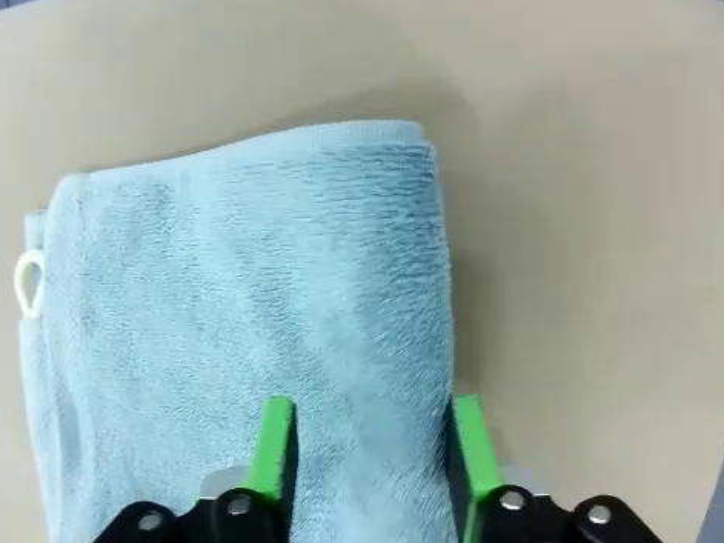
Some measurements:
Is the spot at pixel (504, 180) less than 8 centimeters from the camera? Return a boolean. false
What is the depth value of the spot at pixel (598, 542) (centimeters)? 8.6 centimeters
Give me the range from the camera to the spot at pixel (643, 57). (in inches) 6.2 inches
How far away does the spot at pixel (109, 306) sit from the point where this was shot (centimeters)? 19.0 centimeters
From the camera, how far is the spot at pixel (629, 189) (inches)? 6.4 inches
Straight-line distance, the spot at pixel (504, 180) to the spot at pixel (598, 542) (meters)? 0.115 meters
